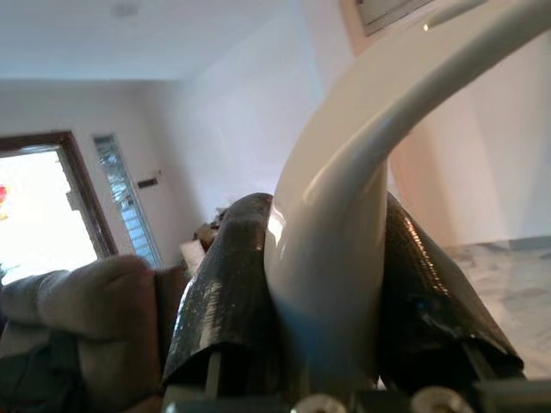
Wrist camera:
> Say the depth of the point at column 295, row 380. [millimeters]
Somewhere near 63 mm.
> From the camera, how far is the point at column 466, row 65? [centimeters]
Depth: 7.4 cm.
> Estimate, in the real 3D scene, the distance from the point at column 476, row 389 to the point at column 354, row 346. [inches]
I'd say 1.3 in.
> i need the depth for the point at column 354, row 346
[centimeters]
It's 6.2 cm away.
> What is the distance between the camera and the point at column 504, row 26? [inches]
About 2.8 in from the camera.
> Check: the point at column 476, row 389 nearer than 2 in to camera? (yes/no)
No.
